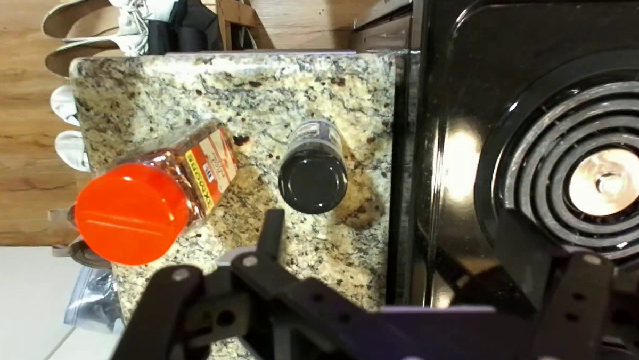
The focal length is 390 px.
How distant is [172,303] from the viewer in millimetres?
95

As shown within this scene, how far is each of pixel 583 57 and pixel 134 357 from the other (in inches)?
12.45

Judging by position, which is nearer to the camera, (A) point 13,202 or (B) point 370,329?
(B) point 370,329

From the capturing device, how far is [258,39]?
1119 millimetres

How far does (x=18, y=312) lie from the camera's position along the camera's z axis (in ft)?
3.217

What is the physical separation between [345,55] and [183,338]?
287 millimetres

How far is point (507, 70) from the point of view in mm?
274

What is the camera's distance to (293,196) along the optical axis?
0.808 ft

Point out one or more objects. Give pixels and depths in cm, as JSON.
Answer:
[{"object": "black-capped spice bottle", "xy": [312, 174], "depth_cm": 24.1}]

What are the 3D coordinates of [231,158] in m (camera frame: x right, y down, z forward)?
(-0.075, -0.018, 0.334)

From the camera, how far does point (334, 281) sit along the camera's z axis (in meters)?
0.394

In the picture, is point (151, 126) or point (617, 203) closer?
point (617, 203)

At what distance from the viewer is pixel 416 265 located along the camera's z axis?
1.043 ft

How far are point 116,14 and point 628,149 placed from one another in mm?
721

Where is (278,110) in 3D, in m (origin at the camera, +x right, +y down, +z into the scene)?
(-0.035, -0.060, 0.340)

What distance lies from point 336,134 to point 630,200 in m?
0.227

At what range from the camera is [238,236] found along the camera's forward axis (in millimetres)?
379

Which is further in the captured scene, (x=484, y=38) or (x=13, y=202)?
(x=13, y=202)
